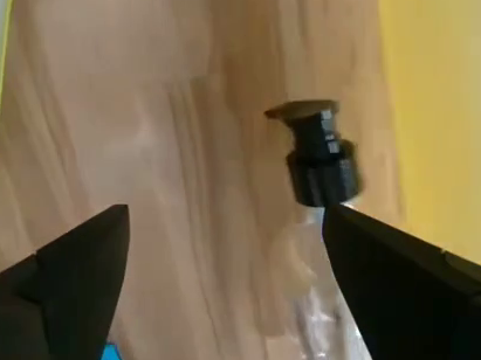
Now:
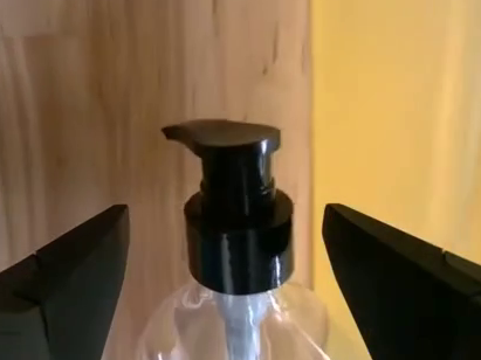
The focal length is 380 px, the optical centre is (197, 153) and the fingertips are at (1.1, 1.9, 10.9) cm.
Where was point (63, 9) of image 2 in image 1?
[208, 60]
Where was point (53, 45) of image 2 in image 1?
[204, 81]
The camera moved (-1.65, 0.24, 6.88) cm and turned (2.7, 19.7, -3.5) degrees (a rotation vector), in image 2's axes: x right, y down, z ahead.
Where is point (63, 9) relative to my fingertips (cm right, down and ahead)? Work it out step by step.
In image 1: (208, 60)
Lens distortion: small
Corrected for the turn = (208, 60) rotated by (-2.7, -19.7, 3.5) degrees = (79, 72)
Parallax in y = 72 - 9 = 63 px
Pixels from centre = 72 - 153 = -81 px
Depth = (focal length · move down - pixels from centre · move ahead) / parallax = (380 · 0.24 - (-81) · 6.88) / 63 = (91.2 - (-557.28)) / 63 = 648.48 / 63 = 10.3 cm
Right of the camera = (x - centre x) · depth / focal length = (63 - 197) · 10.3 / 380 = -3.6 cm
Down from the camera = (y - centre y) · depth / focal length = (9 - 153) · 10.3 / 380 = -3.9 cm
Offset = (right, down, depth) - fingertips = (-3.6, -3.9, 10.3) - (1.1, 1.9, 10.9) = (-4.7, -5.8, -0.6) cm
Between the fingers? no
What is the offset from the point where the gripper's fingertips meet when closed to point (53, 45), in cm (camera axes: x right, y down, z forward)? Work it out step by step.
In image 1: (204, 81)
Lens distortion: small
Corrected for the turn = (204, 81) rotated by (-2.7, -19.7, 3.5) degrees = (74, 93)
Parallax in y = 93 - 45 = 48 px
Pixels from centre = 93 - 153 = -60 px
Depth = (focal length · move down - pixels from centre · move ahead) / parallax = (380 · 0.24 - (-60) · 6.88) / 48 = (91.2 - (-412.8)) / 48 = 504 / 48 = 10.5 cm
Right of the camera = (x - centre x) · depth / focal length = (53 - 197) · 10.5 / 380 = -4.0 cm
Down from the camera = (y - centre y) · depth / focal length = (45 - 153) · 10.5 / 380 = -3.0 cm
Offset = (right, down, depth) - fingertips = (-4.0, -3.0, 10.5) - (1.1, 1.9, 10.9) = (-5.1, -4.9, -0.4) cm
Between the fingers? no
